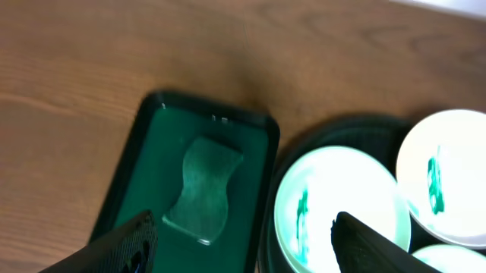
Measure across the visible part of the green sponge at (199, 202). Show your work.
True span ≈ 11.5 cm
Edge pixels: (188, 235), (220, 145)
Span in the image = √((220 - 188)² + (235 - 145)²) = 96 px
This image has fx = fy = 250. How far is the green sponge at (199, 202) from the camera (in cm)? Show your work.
Distance from the camera = focal length · true span / span in the image = 250 · 11.5 / 96 = 29.9 cm
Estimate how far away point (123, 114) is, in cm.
35.3
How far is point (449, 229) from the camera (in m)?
0.339
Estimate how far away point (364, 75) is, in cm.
41.5
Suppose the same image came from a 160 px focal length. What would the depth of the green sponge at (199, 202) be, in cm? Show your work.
Distance from the camera = focal length · true span / span in the image = 160 · 11.5 / 96 = 19.2 cm
